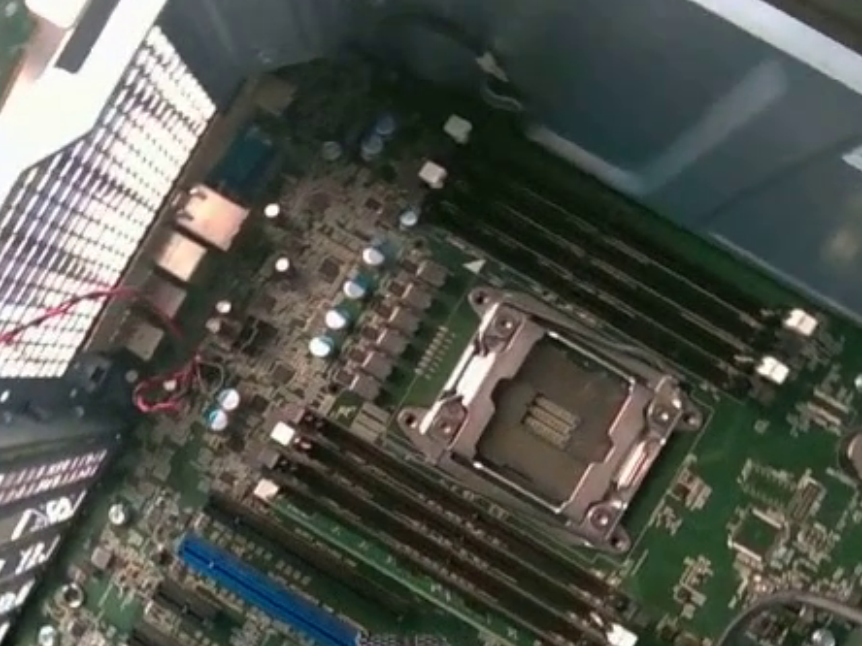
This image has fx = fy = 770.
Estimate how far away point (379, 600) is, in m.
0.298
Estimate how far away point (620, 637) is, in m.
0.286
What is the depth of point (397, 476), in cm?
30.5
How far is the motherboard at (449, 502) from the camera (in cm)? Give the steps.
Actual size ≈ 26.2 cm
Opposite edges: (127, 381), (739, 612)
Apparent size = √((739 - 127)² + (612 - 381)²) = 654 px
Depth = focal length × actual size / apparent size = 770 × 26.2 / 654 = 30.8 cm
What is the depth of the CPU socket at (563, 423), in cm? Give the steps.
Actual size ≈ 8.5 cm
Opposite edges: (458, 365), (649, 471)
Apparent size = √((649 - 458)² + (471 - 365)²) = 218 px
Depth = focal length × actual size / apparent size = 770 × 8.5 / 218 = 30.0 cm
